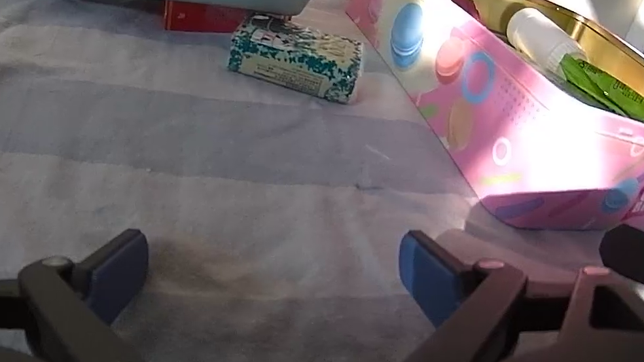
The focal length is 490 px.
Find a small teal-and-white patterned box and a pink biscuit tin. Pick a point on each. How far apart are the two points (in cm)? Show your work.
Small teal-and-white patterned box: at (314, 62), depth: about 27.1 cm
Pink biscuit tin: at (543, 160), depth: about 20.1 cm
Gap across the image: about 11.4 cm
Depth gap = 27.1 - 20.1 = 7.0 cm
Distance = sqrt(gap across the image^2 + depth gap^2) = sqrt(11.4^2 + 7.0^2) = 13.4 cm
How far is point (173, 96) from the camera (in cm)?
24.5
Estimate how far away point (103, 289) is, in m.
0.108
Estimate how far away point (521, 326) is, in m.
0.085
